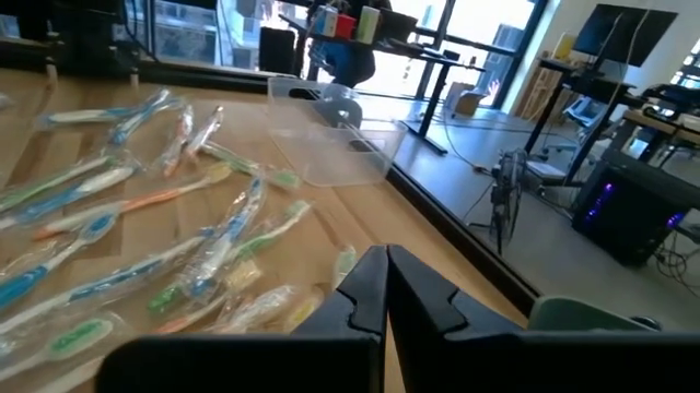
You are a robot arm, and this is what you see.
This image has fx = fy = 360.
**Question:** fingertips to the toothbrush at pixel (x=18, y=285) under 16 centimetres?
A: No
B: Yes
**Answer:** A

